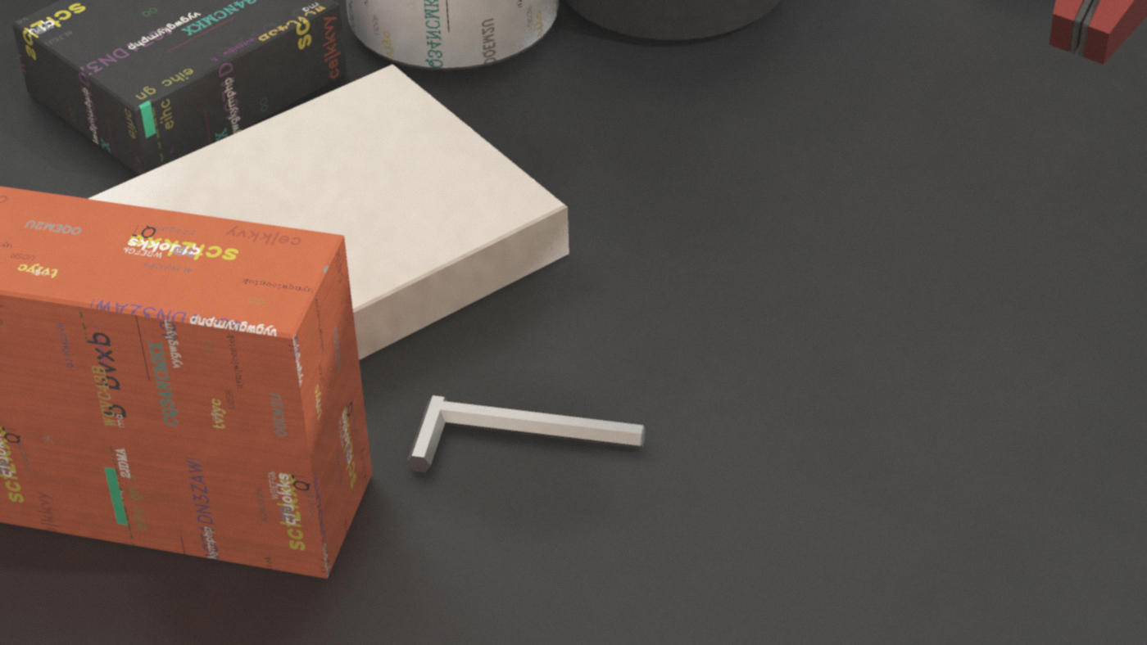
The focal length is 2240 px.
Compute the depth of the point at (x=245, y=268) in camera coordinates.
55.7 centimeters.
Quick one: the point at (x=306, y=605) or the point at (x=537, y=241), which is farther out from the camera?
The point at (x=537, y=241).
Camera distance of the hex key at (x=515, y=425)?
63.3 centimeters.
Which of the two, the point at (x=34, y=195) or the point at (x=353, y=229), is further from the camera?
The point at (x=353, y=229).
the camera and the point at (x=315, y=368) less than 100 centimeters apart? True or false?
True.
From this vantage point, how far off is the point at (x=919, y=177)?
72.0 centimeters.
